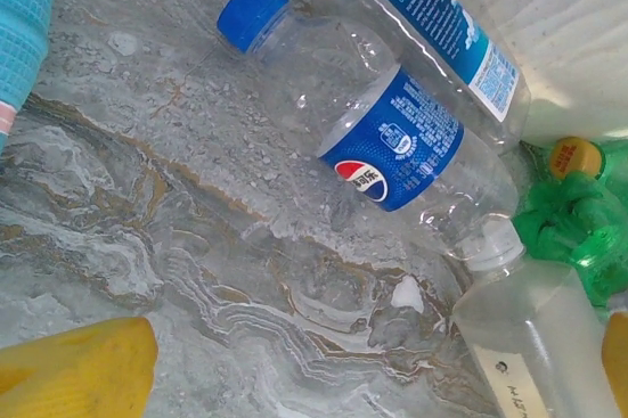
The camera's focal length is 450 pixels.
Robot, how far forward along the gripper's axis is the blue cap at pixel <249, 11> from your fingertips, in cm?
Approx. 12.0 centimetres.
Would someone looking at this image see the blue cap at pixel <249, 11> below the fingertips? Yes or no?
No.
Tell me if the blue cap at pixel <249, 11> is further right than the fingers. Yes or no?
No
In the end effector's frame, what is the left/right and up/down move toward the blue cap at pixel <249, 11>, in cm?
5.1 centimetres to the left, 5.3 centimetres up.
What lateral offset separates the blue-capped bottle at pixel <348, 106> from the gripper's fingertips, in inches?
0.5 inches to the left.
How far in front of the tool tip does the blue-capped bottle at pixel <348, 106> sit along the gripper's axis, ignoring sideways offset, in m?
Approx. 0.105 metres.
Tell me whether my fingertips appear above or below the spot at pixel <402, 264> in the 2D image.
Below.
